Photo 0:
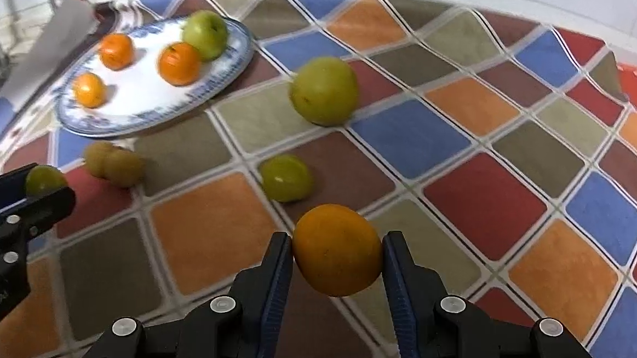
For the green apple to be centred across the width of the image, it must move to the right.
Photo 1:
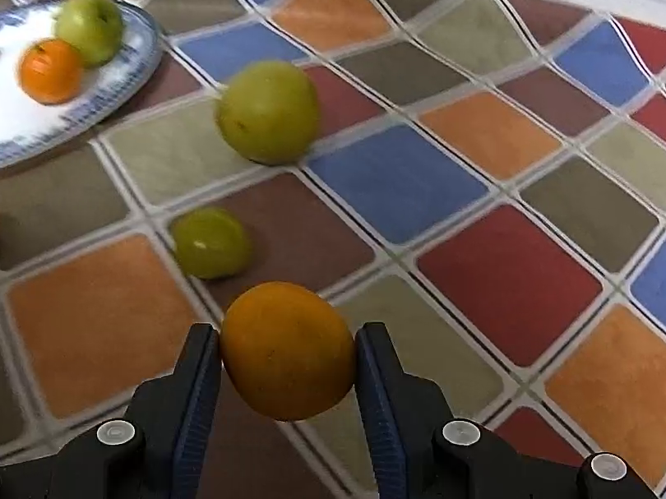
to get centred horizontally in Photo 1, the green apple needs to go right.
